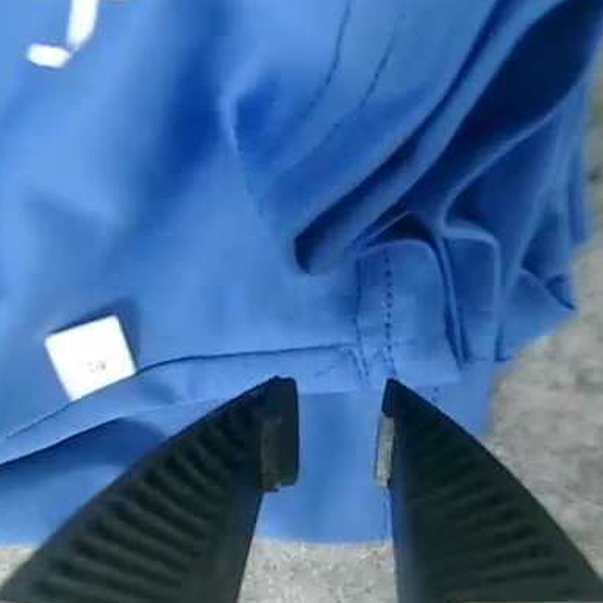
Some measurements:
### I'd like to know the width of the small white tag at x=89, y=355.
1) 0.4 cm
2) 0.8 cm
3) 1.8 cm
3)

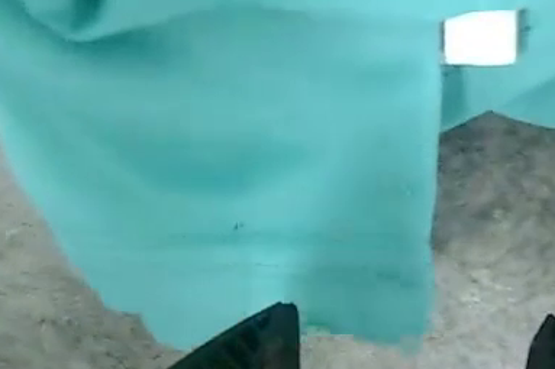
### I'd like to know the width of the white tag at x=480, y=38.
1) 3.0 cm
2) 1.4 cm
2)

